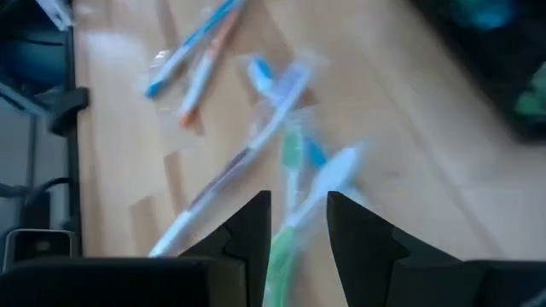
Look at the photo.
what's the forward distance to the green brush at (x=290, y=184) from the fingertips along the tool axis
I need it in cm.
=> approximately 7 centimetres
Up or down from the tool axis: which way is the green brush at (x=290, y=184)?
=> down
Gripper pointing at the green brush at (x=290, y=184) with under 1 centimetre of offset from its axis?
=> nope
